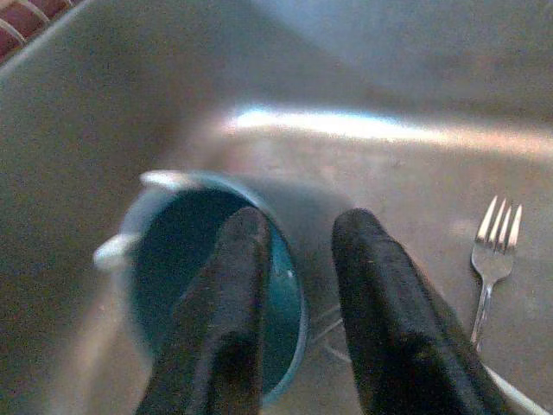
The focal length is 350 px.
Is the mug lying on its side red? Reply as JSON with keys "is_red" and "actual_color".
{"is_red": false, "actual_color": "blue"}

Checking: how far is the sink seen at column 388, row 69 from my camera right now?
0.233 m

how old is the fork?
I can't tell the fork's age from a photo.

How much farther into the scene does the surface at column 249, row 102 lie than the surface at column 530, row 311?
0.084 m

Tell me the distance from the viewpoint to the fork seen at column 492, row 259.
0.217 m

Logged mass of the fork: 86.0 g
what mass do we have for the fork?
The fork's logged mass is 86.0 g.

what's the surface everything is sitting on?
A metal sink basin

